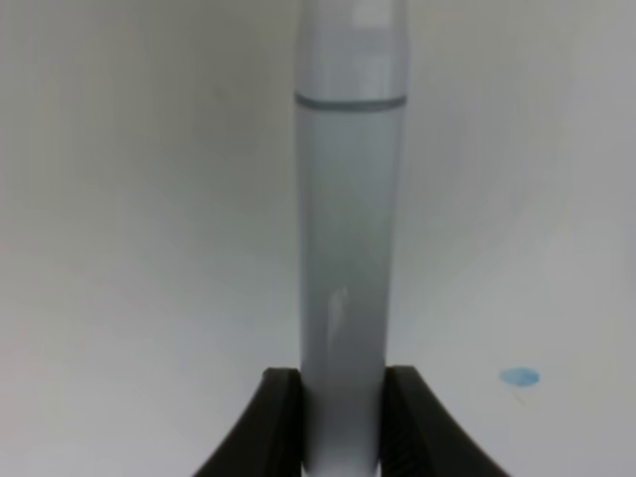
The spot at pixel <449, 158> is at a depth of 0.136 metres.
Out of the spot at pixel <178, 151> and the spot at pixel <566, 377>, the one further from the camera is the spot at pixel <566, 377>.
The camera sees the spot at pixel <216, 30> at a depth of 0.119 metres.
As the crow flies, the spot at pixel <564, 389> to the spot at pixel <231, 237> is 0.103 metres.
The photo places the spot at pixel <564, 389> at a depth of 0.170 metres.
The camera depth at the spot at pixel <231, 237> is 0.141 metres.
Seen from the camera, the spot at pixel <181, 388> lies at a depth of 0.160 metres.
